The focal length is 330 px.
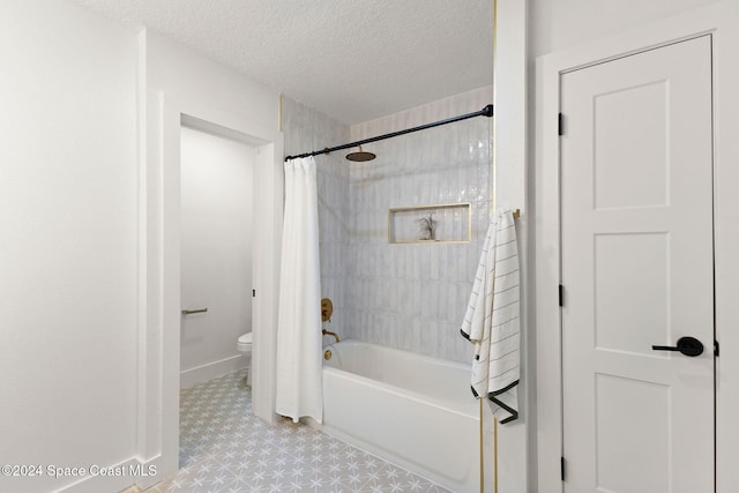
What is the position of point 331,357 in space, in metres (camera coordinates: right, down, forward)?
(-0.34, 0.99, 2.97)

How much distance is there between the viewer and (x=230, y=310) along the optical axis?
3.74 m

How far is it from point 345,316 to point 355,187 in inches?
51.8

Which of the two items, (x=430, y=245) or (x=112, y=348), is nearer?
(x=112, y=348)

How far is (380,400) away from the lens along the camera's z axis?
7.11ft

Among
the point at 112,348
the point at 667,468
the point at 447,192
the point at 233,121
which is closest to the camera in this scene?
the point at 667,468

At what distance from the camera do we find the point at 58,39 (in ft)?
5.47

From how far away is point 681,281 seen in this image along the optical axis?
1302 millimetres

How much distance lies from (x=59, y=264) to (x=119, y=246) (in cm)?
27

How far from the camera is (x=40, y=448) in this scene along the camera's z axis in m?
1.62

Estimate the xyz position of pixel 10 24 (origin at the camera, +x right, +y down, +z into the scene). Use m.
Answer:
(-1.65, -1.02, 1.53)

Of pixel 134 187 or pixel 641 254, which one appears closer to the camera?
pixel 641 254

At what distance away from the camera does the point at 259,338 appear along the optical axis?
8.94ft

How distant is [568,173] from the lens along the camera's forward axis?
1522 millimetres

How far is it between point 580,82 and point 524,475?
1.80m

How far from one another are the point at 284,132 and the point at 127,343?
6.06 feet

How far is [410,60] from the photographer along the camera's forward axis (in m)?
2.28

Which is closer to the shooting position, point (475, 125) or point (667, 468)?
point (667, 468)

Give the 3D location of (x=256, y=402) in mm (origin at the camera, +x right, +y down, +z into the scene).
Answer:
(-917, 1269, 2707)

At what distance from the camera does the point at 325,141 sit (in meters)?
3.17

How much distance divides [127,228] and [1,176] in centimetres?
53

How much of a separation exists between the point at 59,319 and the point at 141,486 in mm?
1033

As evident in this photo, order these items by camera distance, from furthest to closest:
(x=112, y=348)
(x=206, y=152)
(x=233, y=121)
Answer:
(x=206, y=152)
(x=233, y=121)
(x=112, y=348)
